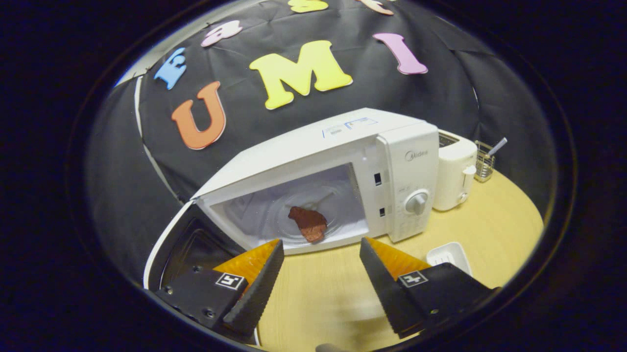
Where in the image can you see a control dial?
(417, 202)

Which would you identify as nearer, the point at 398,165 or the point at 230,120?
the point at 398,165

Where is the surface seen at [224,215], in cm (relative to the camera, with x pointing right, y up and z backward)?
(-17.9, -7.8, -26.2)

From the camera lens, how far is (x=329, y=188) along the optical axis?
45.9 cm

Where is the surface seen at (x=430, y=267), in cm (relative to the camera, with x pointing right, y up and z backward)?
(7.6, -6.4, -6.5)

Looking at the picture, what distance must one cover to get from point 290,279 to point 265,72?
0.775 m

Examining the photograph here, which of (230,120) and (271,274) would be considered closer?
(271,274)

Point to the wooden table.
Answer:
(494,220)

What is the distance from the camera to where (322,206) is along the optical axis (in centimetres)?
40.1

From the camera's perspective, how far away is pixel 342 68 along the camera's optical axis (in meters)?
0.454

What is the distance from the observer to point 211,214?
0.778 ft

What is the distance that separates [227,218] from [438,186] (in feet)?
1.443

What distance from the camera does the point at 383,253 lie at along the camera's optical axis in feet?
0.334

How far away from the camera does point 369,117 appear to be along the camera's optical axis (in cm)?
27.1

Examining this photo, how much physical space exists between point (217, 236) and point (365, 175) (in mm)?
286

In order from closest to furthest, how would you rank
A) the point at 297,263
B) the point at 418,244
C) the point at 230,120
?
the point at 418,244
the point at 297,263
the point at 230,120

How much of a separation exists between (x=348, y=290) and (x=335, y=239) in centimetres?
12.4

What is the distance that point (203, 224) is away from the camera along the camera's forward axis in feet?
0.711

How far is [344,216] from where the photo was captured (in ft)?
1.138
